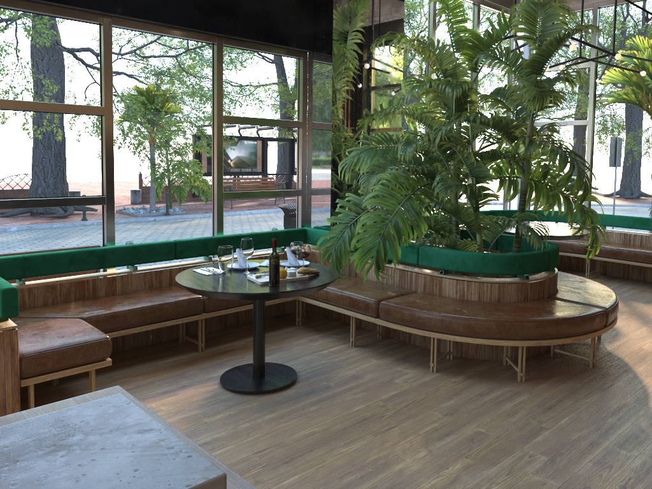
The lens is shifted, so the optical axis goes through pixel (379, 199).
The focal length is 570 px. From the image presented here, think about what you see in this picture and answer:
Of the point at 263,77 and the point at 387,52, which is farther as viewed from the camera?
the point at 387,52

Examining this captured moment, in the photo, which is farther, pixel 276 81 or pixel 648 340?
pixel 276 81

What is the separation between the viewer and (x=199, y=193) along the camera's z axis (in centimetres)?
508

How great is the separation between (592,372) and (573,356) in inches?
13.3

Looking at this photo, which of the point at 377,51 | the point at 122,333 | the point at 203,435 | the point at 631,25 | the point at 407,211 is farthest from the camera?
the point at 631,25

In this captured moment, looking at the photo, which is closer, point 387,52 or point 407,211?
point 407,211

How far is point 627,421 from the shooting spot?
3.44 m

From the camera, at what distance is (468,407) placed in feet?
11.8

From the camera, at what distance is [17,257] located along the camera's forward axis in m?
3.92

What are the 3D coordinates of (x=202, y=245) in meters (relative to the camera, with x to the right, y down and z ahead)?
(-1.54, 0.40, 4.91)

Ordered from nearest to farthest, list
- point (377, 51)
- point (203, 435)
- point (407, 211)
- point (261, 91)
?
point (203, 435), point (407, 211), point (261, 91), point (377, 51)

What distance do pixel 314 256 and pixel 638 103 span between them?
16.2 feet

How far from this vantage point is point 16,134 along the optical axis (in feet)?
13.2

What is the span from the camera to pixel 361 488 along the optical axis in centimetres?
269

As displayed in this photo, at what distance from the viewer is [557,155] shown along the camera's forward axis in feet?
15.1

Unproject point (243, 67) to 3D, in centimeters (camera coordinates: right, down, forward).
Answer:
(-128, -124, 531)

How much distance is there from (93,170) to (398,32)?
340 centimetres

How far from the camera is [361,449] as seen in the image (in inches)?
120

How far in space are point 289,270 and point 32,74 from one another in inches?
93.4

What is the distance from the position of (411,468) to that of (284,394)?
1.17m

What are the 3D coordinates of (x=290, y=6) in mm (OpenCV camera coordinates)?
(-868, -1872, 5476)

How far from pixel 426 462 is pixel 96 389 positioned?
7.46 ft

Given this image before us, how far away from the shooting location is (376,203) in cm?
472
